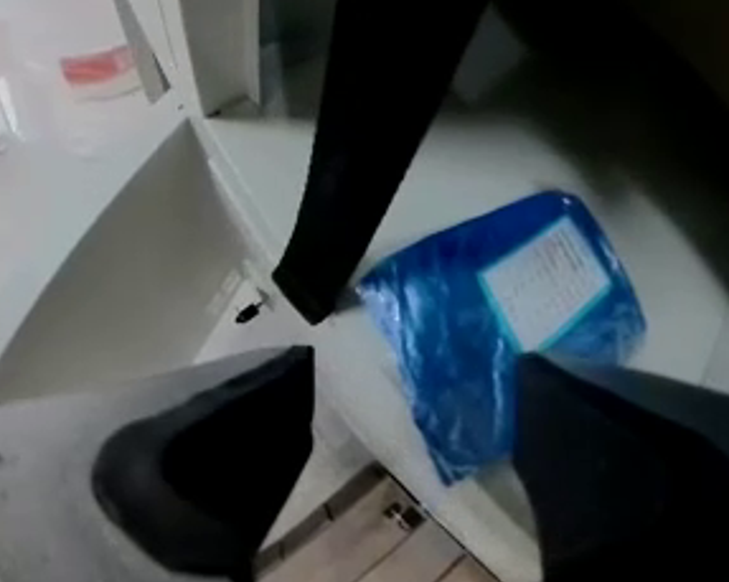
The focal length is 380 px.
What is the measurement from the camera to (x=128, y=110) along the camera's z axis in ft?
1.732

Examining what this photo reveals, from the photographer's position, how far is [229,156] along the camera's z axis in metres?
0.154

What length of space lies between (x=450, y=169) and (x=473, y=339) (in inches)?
3.33

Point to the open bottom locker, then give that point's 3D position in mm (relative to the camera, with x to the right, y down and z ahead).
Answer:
(194, 212), at (-125, -52, 266)

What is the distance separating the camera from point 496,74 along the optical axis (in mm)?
196

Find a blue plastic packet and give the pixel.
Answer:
(499, 313)

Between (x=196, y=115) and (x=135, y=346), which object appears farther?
(x=135, y=346)

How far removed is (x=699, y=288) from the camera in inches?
7.52

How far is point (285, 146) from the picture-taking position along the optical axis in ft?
0.516

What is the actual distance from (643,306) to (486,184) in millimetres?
112

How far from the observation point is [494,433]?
5.59 inches

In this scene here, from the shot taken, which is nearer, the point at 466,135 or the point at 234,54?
the point at 234,54

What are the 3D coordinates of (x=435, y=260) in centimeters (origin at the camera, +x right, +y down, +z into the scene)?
(2.7, -1.1, 14.5)

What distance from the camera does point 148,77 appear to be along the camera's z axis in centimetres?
42.6

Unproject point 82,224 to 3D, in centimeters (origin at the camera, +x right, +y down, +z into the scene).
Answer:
(-13.9, -2.4, 16.7)

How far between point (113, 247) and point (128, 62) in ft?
1.404

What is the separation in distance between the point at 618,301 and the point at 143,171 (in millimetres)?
243

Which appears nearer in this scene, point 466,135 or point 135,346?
point 466,135

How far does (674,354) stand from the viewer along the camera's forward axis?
17.9 centimetres
